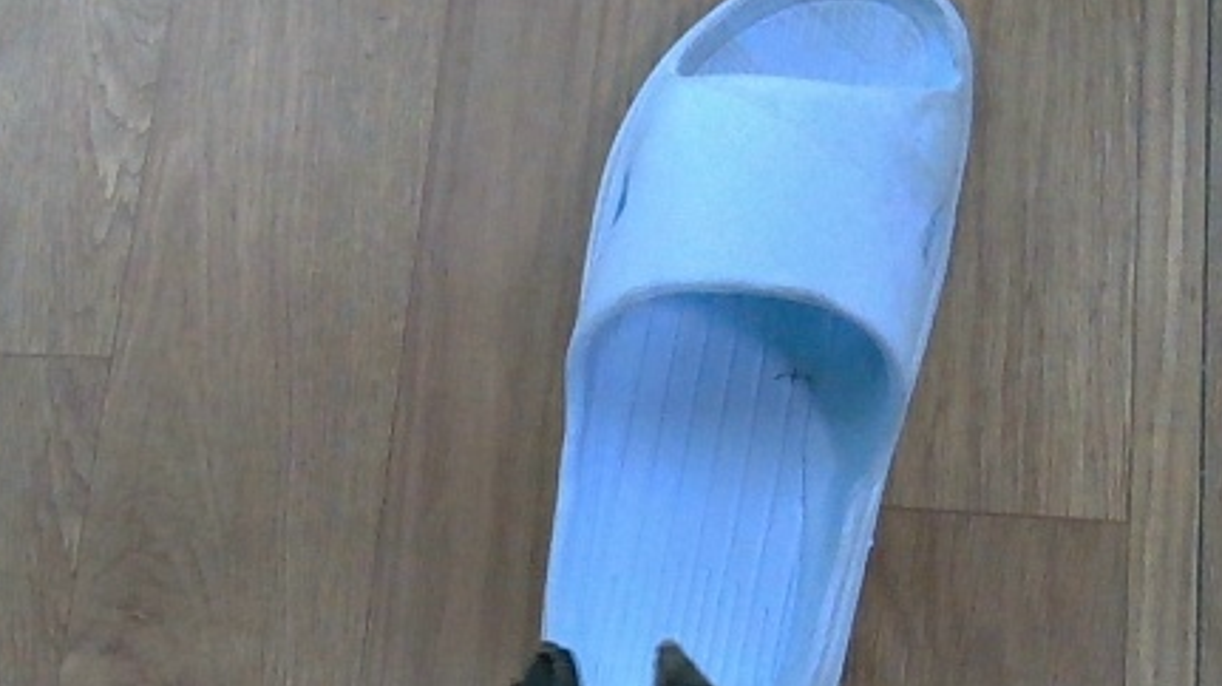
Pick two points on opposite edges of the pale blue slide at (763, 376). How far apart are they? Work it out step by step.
Actual span ≈ 8.1 cm
Edge pixels: (573, 338), (907, 405)
Span in the image = √((907 − 573)² + (405 − 338)²) = 341 px
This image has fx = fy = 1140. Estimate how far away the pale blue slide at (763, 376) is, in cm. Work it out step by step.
Depth = focal length × actual span ÷ span in the image = 1140 × 8.1 ÷ 341 = 27.1 cm
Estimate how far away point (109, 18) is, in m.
0.391
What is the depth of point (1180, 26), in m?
0.296
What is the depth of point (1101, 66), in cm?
29.9
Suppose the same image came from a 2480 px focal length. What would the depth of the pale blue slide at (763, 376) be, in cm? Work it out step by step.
Depth = focal length × actual span ÷ span in the image = 2480 × 8.1 ÷ 341 = 58.9 cm
